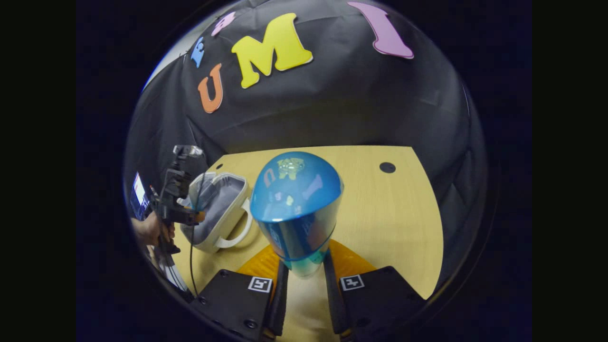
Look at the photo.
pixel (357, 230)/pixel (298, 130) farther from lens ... pixel (298, 130)
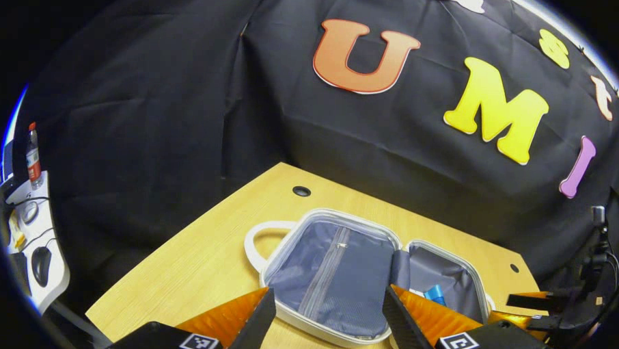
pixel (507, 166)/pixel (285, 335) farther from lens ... pixel (507, 166)
